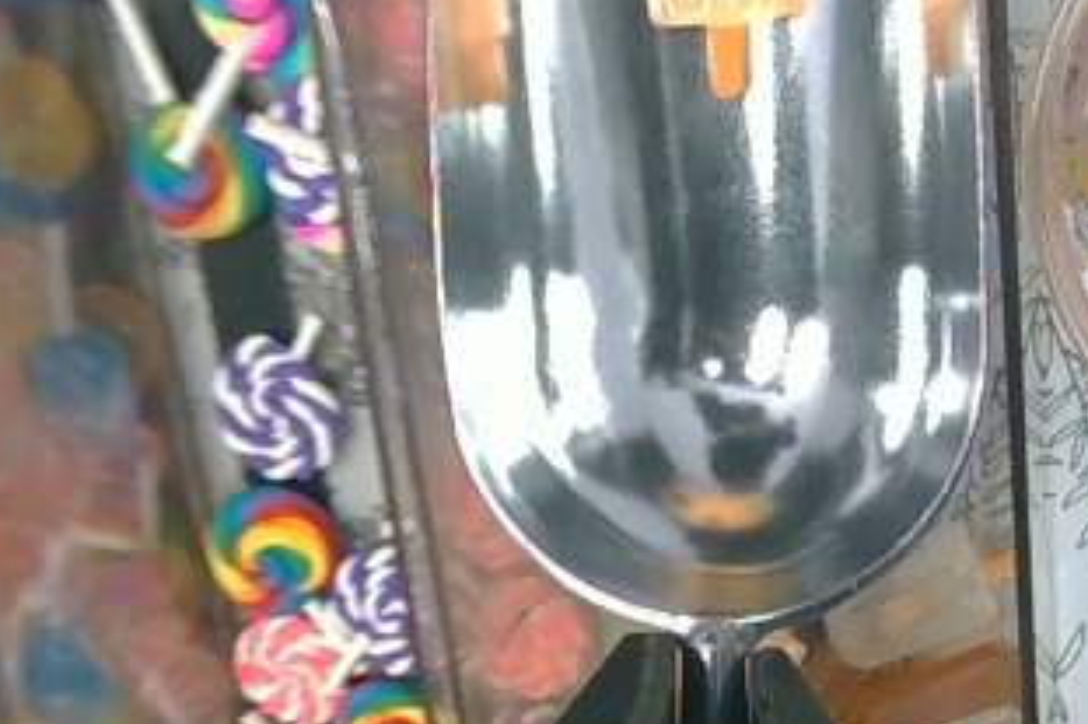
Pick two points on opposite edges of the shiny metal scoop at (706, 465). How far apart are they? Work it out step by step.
Real size ~ 5.1 cm
Edge pixels: (473, 472), (963, 459)
Apparent size = sqrt((963 - 473)**2 + (472 - 459)**2) = 490 px
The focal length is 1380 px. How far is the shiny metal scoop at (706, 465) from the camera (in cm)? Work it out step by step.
Depth = focal length * real size / apparent size = 1380 * 5.1 / 490 = 14.4 cm
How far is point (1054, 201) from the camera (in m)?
0.203
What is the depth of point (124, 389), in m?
0.250
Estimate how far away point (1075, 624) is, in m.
0.223
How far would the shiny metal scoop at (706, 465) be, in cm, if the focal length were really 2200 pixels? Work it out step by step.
Depth = focal length * real size / apparent size = 2200 * 5.1 / 490 = 22.9 cm
